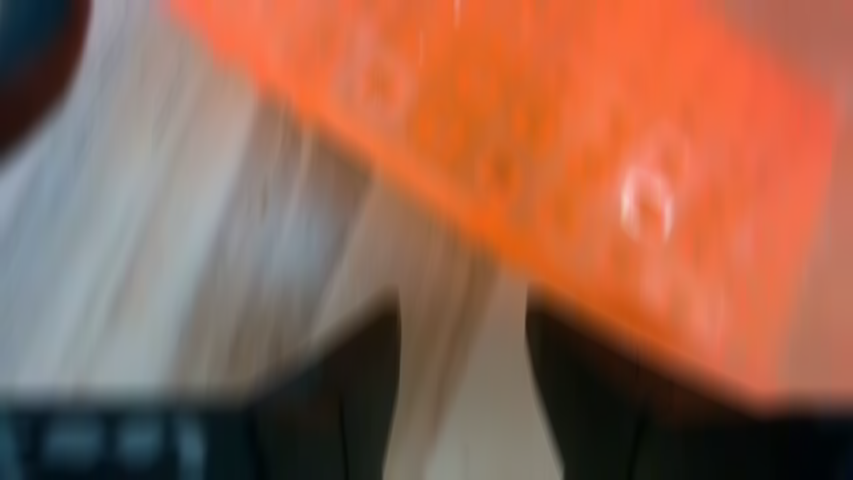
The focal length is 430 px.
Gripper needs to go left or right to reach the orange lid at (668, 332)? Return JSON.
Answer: {"value": "right"}
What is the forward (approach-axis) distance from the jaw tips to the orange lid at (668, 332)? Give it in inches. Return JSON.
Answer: {"value_in": 0.4}
